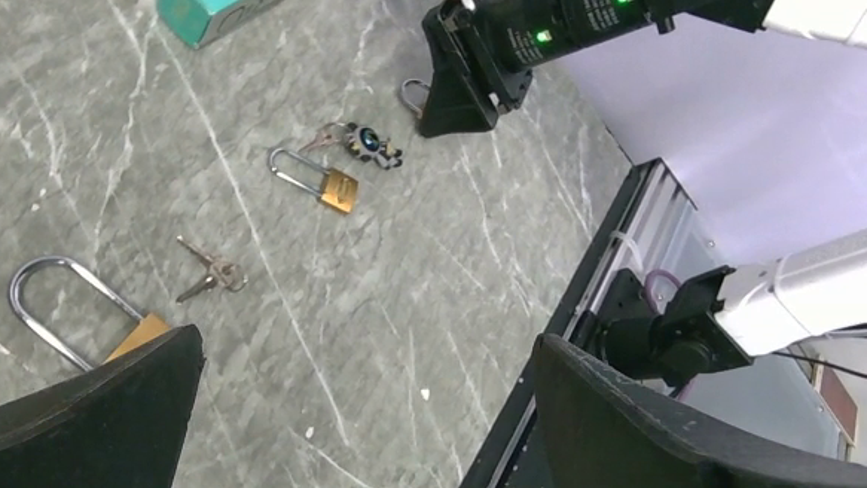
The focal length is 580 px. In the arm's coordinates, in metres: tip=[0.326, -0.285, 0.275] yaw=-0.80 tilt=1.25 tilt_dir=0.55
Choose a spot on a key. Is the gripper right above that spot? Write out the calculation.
Key: at (213, 271)
Where the gripper would land: (152, 407)
Gap right in the image: about 0.028 m
Gap up in the image: about 0.092 m
Image right, in the arm's axes = (cos(yaw), sin(yaw)) = (cos(-0.80), sin(-0.80)) = (0.697, -0.717)
Image up, in the arm's axes = (-sin(yaw), cos(yaw)) = (0.717, 0.697)
Move = gap right * image right + gap up * image up = 0.028 * (0.697, -0.717) + 0.092 * (0.717, 0.697) = (0.085, 0.044) m
New position = tip + move = (0.326, -0.285) + (0.085, 0.044) = (0.411, -0.241) m
Distance to move = sqrt(0.085^2 + 0.044^2) = 0.096 m
Lined up (within 0.02 m)? 0.096 >= 0.02, so no
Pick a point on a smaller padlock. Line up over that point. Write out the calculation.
Smaller padlock: at (327, 183)
Where the gripper would land: (152, 407)
Gap right in the image: about 0.105 m
Gap up in the image: about 0.174 m
Image right, in the arm's axes = (cos(yaw), sin(yaw)) = (cos(-0.80), sin(-0.80)) = (0.697, -0.717)
Image up, in the arm's axes = (-sin(yaw), cos(yaw)) = (0.717, 0.697)
Move = gap right * image right + gap up * image up = 0.105 * (0.697, -0.717) + 0.174 * (0.717, 0.697) = (0.198, 0.046) m
New position = tip + move = (0.326, -0.285) + (0.198, 0.046) = (0.524, -0.239) m
Distance to move = sqrt(0.198^2 + 0.046^2) = 0.203 m
Lined up already (within 0.02 m)? 0.203 >= 0.02, so no
